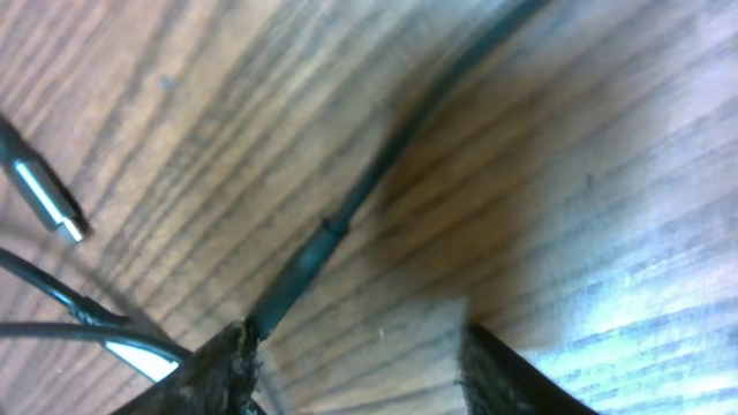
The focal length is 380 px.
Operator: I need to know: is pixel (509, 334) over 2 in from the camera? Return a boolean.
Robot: true
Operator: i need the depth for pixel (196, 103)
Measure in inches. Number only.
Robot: 3.8
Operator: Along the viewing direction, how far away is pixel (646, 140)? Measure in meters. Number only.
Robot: 0.074
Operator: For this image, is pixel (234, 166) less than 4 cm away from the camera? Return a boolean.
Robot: false
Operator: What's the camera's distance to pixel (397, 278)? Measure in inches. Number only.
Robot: 3.9
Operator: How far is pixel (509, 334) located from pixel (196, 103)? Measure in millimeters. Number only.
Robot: 100
